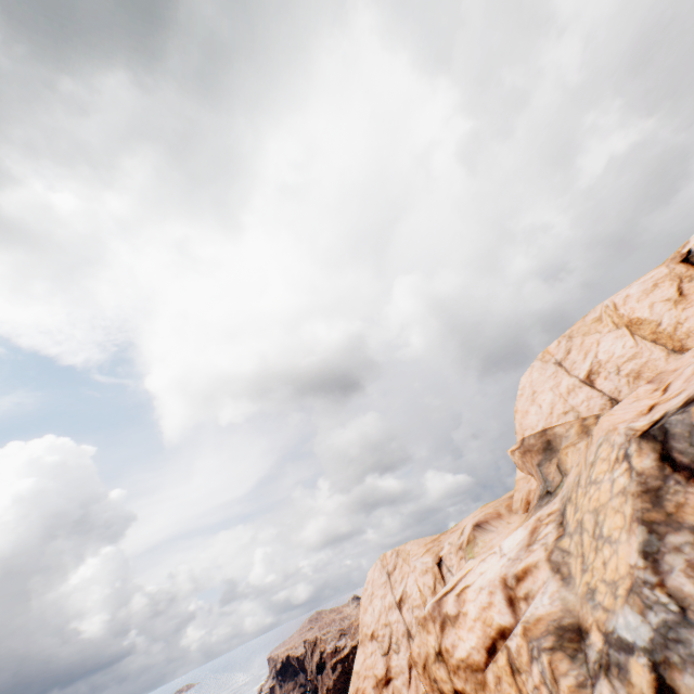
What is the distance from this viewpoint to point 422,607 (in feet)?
140

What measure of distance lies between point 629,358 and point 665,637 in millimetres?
26715

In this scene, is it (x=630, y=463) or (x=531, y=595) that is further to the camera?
(x=531, y=595)

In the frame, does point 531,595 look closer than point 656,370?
Yes

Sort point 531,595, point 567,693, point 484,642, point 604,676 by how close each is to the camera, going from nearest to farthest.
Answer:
1. point 604,676
2. point 567,693
3. point 531,595
4. point 484,642

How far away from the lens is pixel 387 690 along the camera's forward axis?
44094mm

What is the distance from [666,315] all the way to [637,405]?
55.6 ft

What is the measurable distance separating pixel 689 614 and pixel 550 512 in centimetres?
840

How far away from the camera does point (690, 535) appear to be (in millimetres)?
10289

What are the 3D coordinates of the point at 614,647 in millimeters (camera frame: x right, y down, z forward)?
(8082, 9099, 10492)

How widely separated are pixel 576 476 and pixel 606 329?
23.4m

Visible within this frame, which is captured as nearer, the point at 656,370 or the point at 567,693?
the point at 567,693

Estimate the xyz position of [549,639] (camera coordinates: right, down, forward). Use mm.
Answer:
(7376, 10659, 12656)

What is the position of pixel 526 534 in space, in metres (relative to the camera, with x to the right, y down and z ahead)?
(9.03, 9.41, 17.45)

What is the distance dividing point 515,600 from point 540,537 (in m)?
2.98

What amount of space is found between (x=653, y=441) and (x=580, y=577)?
19.2 feet

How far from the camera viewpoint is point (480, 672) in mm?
15805

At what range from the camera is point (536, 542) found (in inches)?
646

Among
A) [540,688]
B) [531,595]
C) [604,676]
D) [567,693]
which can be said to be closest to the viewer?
[604,676]

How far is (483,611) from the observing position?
16516 mm

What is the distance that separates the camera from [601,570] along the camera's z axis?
12.2m

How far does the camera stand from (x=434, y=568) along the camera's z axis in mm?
40531

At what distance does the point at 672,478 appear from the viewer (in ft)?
36.8
